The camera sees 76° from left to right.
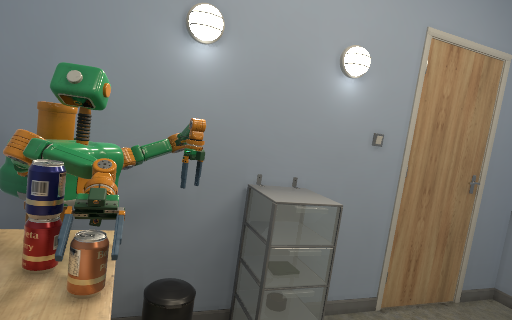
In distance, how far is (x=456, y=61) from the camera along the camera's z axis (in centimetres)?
237.2

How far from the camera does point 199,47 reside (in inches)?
67.24

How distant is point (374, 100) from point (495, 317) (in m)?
2.018

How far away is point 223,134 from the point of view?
5.976ft

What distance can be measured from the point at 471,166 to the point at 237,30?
212.3 centimetres

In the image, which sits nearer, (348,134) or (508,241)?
(348,134)

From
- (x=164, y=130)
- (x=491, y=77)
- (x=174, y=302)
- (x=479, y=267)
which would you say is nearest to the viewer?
(x=174, y=302)

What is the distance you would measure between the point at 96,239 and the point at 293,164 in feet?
4.939

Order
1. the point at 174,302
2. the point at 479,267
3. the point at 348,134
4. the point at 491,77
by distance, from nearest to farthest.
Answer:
the point at 174,302, the point at 348,134, the point at 491,77, the point at 479,267

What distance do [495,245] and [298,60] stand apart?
2441mm

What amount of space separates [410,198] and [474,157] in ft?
2.269

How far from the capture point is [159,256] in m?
1.790

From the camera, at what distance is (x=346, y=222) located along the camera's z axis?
87.35 inches

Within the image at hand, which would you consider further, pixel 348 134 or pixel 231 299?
pixel 348 134

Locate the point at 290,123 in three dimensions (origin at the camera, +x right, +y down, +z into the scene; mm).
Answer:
(207, -219, 1961)

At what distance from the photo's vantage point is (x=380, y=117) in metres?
2.196

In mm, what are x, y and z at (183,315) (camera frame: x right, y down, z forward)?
(-340, 729, 1532)

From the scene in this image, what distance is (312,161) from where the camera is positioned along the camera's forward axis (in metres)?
2.054

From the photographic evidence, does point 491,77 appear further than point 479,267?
No

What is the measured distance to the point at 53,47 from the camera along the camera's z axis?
4.850ft

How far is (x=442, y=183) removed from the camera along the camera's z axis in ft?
8.200

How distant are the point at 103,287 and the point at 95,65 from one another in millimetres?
1241

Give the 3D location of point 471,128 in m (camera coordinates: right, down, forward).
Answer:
(1.667, -0.244, 2.528)
